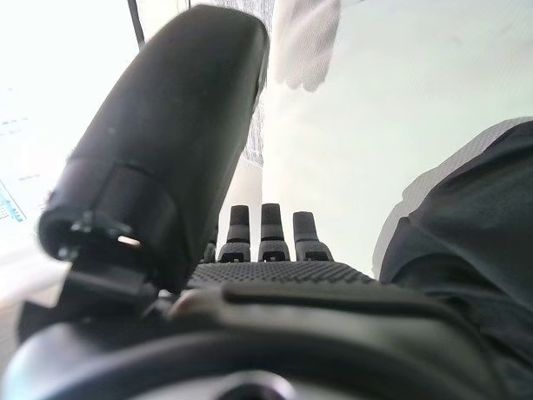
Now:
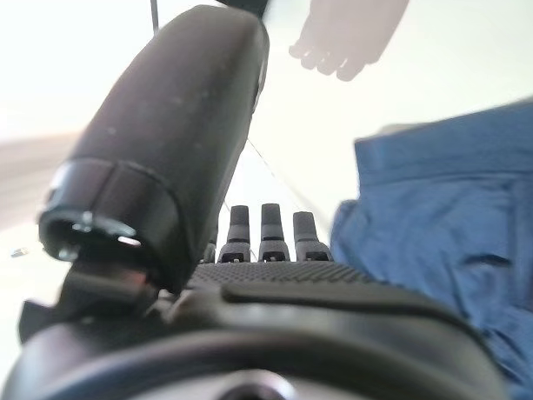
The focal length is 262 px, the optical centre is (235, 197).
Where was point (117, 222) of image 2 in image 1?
on the gripper
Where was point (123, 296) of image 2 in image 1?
on the gripper
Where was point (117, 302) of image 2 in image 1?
on the gripper
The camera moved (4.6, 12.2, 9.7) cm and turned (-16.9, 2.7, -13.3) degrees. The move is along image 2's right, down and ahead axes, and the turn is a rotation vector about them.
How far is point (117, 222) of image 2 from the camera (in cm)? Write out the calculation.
Same point in image 1: it moves with the camera, so can't triangulate
Depth ≈ 4.1 cm
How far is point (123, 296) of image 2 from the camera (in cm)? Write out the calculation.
Same point in image 1: it moves with the camera, so can't triangulate
Depth ≈ 4.4 cm
